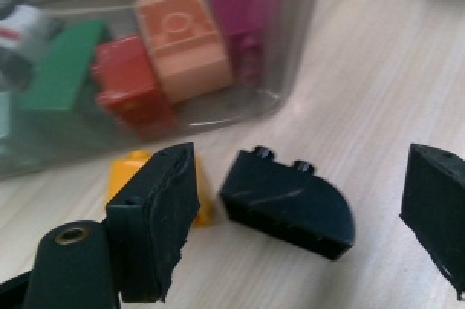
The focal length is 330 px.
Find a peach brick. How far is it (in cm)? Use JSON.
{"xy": [181, 45], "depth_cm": 15.0}
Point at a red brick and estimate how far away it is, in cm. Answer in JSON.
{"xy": [127, 81], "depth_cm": 13.2}
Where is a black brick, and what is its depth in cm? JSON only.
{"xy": [289, 202], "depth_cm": 11.4}
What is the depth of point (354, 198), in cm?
14.6
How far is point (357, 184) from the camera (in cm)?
14.9
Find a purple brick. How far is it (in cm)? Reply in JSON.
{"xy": [250, 19], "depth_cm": 14.4}
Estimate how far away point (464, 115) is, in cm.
16.5
